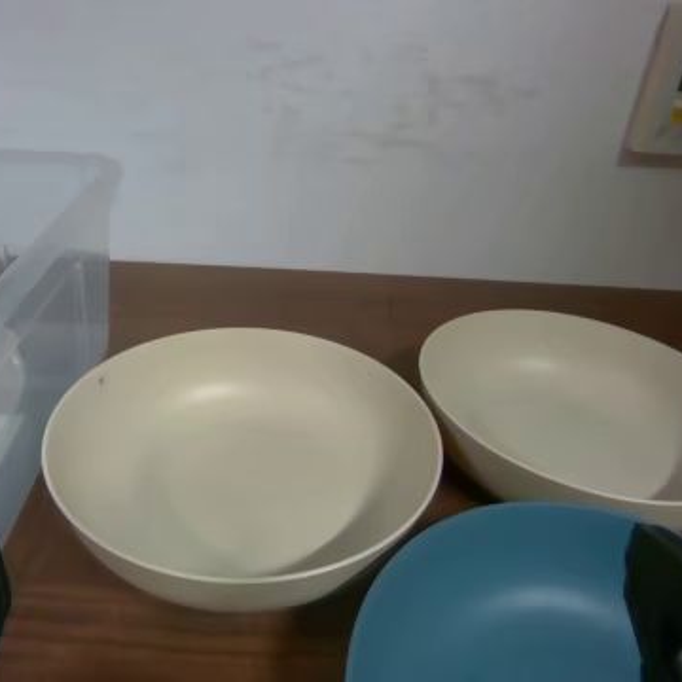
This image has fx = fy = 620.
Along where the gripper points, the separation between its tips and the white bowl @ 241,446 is 9.6 in.
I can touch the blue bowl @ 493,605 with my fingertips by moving 3.3 in to the right, 5.9 in down and 5.0 in forward.
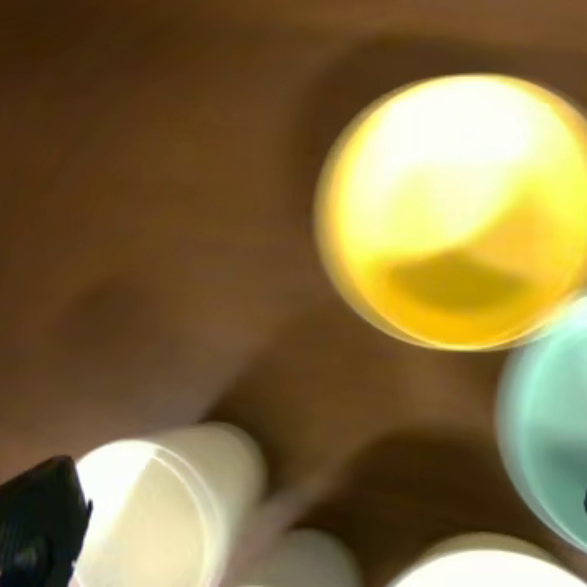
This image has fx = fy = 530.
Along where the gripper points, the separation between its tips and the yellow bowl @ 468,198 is 7.9 in.
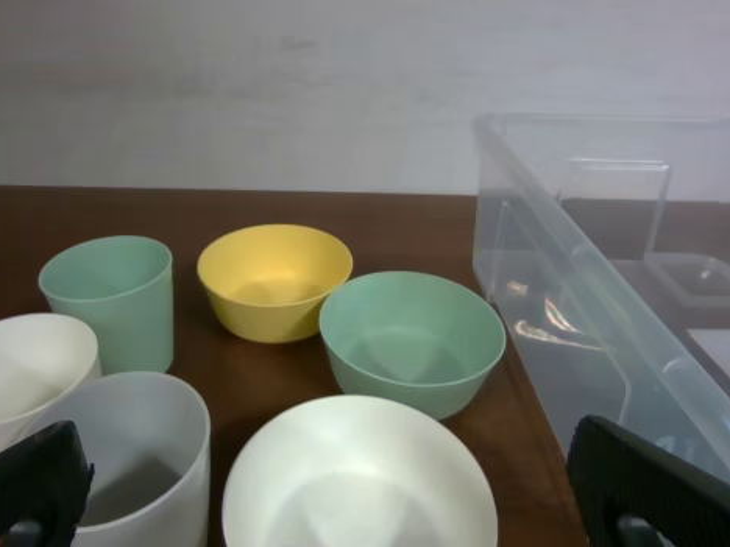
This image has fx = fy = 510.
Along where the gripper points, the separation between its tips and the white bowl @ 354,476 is 5.0 in.
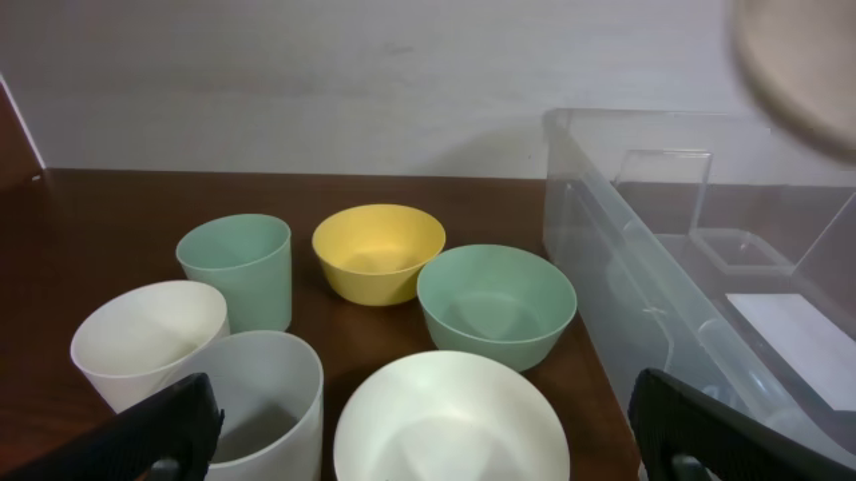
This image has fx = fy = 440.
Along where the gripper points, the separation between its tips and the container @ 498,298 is 10.1 in.
